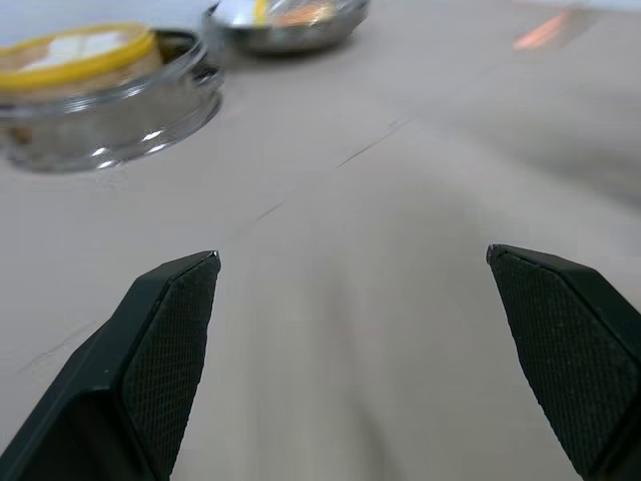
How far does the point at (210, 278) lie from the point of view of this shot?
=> 0.097 m
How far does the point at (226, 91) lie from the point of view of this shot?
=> 0.445 m
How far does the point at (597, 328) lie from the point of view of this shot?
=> 0.063 m
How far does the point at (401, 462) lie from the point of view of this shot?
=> 0.139 m
